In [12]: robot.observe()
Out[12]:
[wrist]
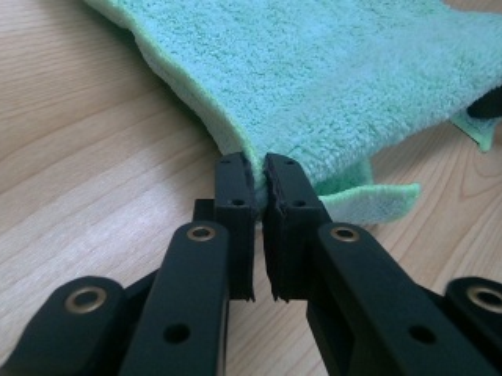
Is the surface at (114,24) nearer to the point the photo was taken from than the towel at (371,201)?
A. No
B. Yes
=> A
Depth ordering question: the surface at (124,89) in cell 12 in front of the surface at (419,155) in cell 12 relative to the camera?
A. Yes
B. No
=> A
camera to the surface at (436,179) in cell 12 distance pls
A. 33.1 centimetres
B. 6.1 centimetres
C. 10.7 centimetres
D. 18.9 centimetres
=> D
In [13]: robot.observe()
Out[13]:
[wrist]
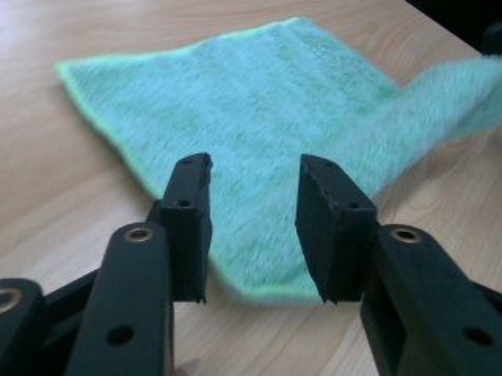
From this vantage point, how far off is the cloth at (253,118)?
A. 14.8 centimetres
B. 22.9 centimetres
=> B
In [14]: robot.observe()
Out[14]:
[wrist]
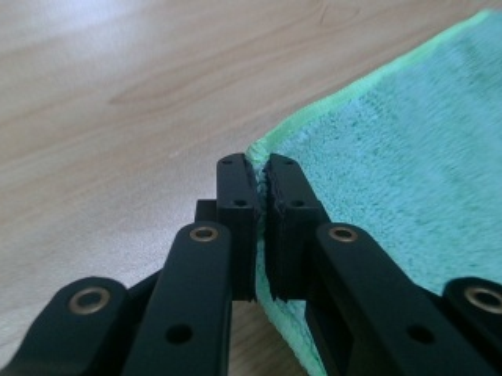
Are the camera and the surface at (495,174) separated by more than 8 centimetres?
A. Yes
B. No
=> A
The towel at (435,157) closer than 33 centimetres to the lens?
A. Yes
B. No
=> A
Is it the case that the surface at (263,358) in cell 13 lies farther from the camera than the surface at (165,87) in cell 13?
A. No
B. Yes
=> A
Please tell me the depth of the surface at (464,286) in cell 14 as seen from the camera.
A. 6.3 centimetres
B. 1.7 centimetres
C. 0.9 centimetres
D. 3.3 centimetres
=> A
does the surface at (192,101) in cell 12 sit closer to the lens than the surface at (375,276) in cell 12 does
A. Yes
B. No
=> B
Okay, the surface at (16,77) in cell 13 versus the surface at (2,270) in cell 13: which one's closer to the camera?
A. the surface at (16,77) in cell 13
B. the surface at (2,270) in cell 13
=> B
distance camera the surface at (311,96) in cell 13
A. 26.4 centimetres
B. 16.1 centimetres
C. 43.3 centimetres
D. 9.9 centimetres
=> A
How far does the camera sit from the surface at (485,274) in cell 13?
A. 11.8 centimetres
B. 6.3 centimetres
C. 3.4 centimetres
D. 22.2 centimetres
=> D
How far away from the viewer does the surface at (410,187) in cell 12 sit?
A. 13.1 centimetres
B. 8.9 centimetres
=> A
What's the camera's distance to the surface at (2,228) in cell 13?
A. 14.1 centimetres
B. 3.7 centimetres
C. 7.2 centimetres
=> A
